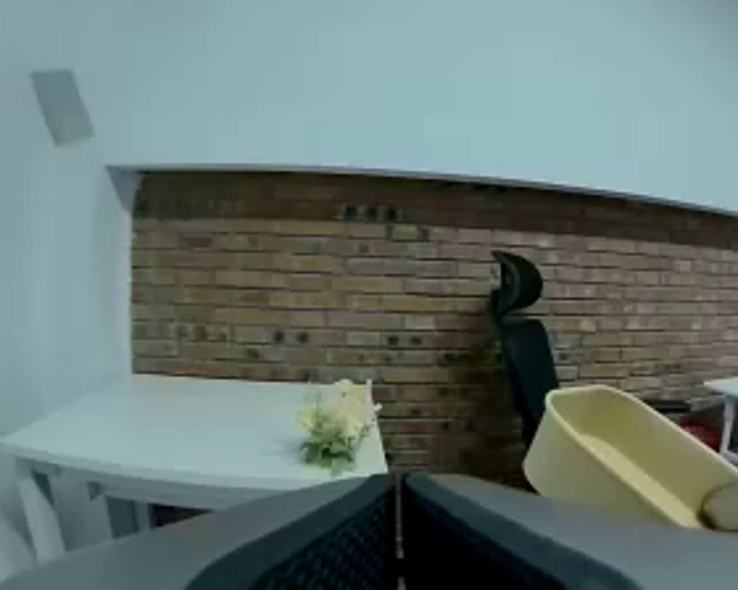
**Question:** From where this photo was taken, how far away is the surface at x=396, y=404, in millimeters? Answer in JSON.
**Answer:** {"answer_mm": 1295}

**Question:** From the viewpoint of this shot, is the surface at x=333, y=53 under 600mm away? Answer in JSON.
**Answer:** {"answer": false}

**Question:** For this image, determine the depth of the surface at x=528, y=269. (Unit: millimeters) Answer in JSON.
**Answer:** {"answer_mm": 1106}

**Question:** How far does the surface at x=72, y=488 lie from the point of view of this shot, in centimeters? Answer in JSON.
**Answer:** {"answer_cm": 93.2}

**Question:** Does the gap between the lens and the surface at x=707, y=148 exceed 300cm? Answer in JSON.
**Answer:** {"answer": false}

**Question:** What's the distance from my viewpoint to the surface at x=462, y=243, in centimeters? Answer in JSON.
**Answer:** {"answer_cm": 128.7}

